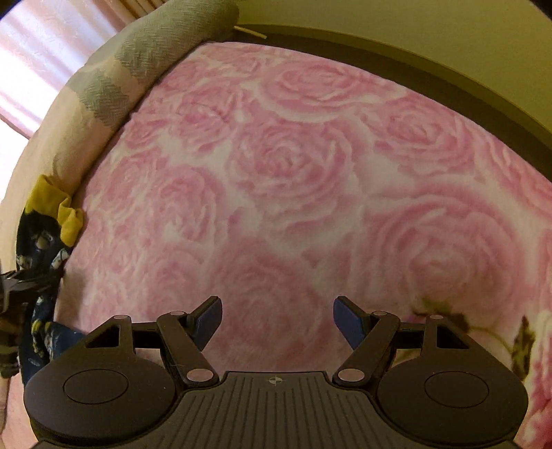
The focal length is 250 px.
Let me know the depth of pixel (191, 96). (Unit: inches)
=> 13.2
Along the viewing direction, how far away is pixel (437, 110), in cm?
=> 18.9
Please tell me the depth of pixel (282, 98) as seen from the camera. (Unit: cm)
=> 26.1
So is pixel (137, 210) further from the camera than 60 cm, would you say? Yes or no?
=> No.
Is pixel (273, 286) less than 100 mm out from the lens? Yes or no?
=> No.
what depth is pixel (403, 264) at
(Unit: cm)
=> 16.4
